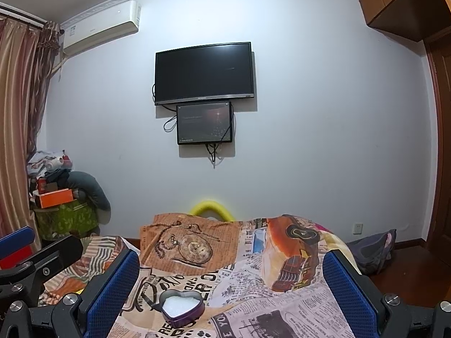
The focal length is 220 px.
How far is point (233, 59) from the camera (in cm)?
138.8
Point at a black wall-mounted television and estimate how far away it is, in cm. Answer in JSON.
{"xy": [204, 72], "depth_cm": 142.3}
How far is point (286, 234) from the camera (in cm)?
87.0
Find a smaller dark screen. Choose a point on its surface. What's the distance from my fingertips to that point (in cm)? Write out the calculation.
Where the fingertips would meet: pixel (230, 251), depth ~ 12.9 cm
Smaller dark screen: pixel (204, 123), depth ~ 149.1 cm
Forward = object depth - fingertip depth = 149.1 - 12.9 = 136.2 cm
Right of the fingertips ~ -16.5 cm
Down from the fingertips ~ -49.5 cm
Total distance = sqrt(forward**2 + right**2 + down**2) = sqrt(136.2**2 + (-16.5)**2 + (-49.5)**2) = 145.9 cm
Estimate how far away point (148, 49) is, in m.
1.481
